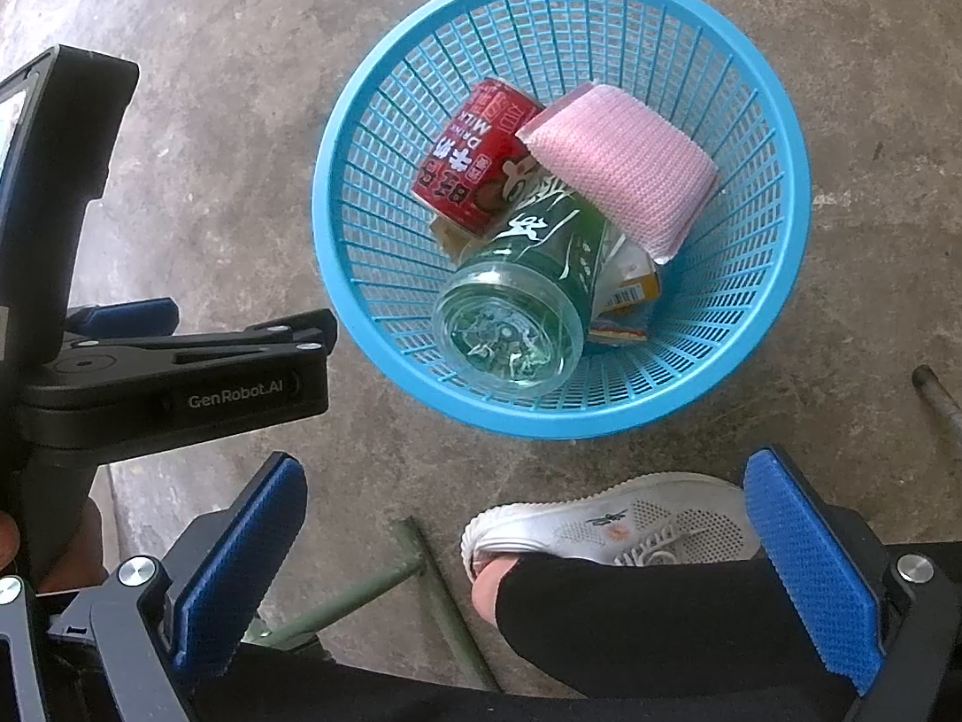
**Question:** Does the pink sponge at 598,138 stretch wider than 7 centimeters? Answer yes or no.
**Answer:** yes

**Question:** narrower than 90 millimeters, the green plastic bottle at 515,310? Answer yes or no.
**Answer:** yes

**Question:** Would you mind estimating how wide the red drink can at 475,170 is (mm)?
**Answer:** about 60 millimeters

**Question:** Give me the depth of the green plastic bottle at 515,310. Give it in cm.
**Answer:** about 23.2 centimeters

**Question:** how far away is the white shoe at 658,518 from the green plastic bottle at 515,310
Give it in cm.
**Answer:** about 25.0 centimeters

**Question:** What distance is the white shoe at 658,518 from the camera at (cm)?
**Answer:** about 39.0 centimeters

